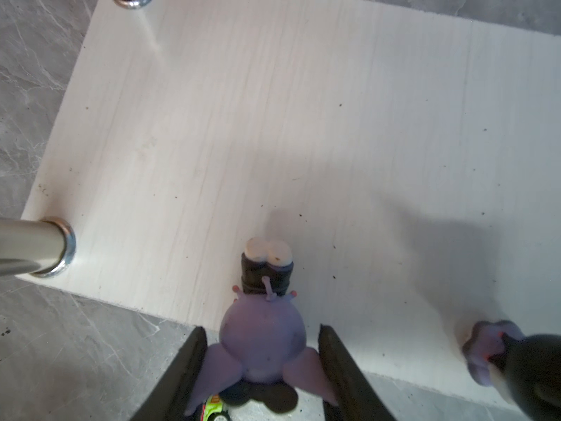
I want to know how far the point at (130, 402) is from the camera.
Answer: 0.17 metres
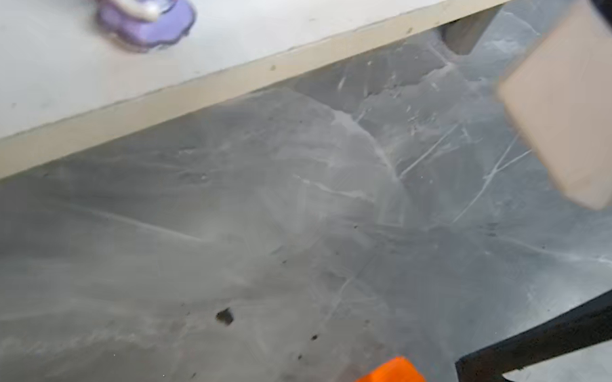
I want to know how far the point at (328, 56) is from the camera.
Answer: 0.21 metres
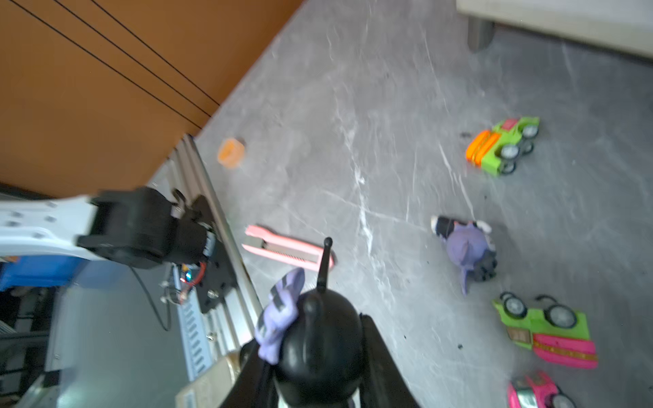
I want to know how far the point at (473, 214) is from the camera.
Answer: 0.21 metres
